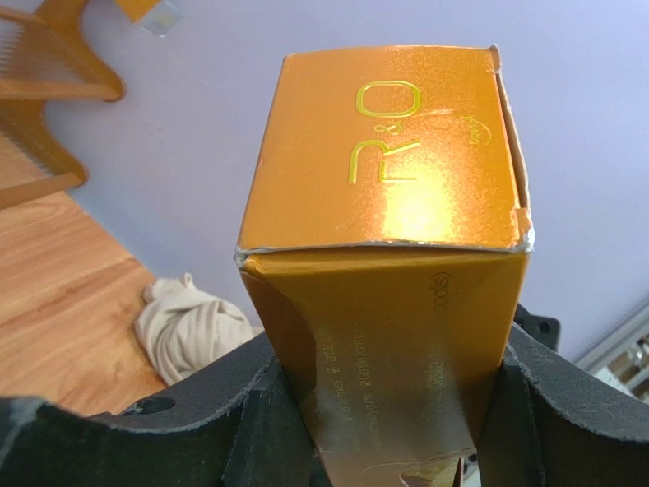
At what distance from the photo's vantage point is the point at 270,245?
85 millimetres

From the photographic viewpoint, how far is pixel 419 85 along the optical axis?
0.104 metres

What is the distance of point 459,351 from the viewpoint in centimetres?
9.7

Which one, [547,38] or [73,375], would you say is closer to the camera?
[73,375]

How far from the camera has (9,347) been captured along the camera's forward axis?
548 mm

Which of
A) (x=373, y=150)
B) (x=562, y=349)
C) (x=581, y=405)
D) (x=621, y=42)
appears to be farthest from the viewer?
(x=562, y=349)

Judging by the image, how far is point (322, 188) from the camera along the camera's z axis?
3.57 inches

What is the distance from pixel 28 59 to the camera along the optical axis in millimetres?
757

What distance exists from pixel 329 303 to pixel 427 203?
23 mm

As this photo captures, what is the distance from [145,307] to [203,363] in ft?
0.435

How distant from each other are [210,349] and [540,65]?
57.0 cm

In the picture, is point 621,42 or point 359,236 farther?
point 621,42

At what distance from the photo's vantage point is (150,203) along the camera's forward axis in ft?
2.760

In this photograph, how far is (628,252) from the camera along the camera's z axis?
0.742m

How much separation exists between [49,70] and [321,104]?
2.546 ft

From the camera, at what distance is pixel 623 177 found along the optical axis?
28.21 inches

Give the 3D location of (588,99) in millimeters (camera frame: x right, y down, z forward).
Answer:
(368, -202, 700)

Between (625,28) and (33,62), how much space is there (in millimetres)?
794

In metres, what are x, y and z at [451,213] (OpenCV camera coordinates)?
(0.020, -0.005, 0.084)

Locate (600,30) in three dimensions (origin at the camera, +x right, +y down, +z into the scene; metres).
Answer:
(0.374, -0.290, 0.677)

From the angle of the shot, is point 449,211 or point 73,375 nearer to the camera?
point 449,211

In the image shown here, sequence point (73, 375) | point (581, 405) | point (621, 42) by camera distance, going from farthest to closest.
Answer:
1. point (621, 42)
2. point (73, 375)
3. point (581, 405)

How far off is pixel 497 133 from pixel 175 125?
77.2 cm
